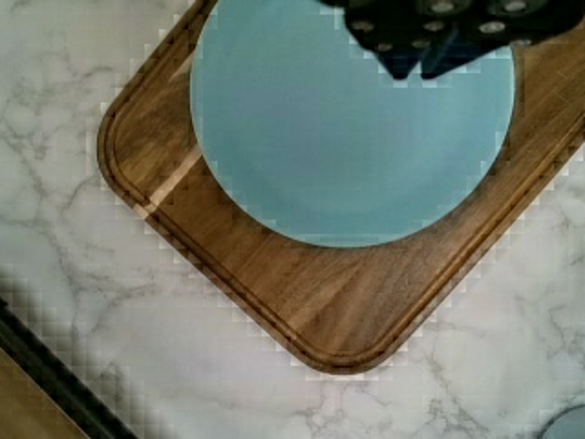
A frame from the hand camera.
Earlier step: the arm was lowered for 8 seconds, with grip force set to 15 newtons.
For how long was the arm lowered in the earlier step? 8 seconds
Give the depth of the spot near x=339, y=138 relative to the camera. Answer in mm. A rough figure will do. 457 mm.
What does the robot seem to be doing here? It seems to be picking up or setting down a round blue dish on a wooden board.
Guess how far the wooden board near x=339, y=302 is from the lens. Answer in mm. A rough figure will do. 459 mm.
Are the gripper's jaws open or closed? The jaws look nearly closed, with only a small gap between the tips.
What is the true 3D distance from the wooden board near x=339, y=302 to the spot near x=339, y=138, in mm? A rough figure will do. 134 mm.
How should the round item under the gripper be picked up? Gently, by its rim
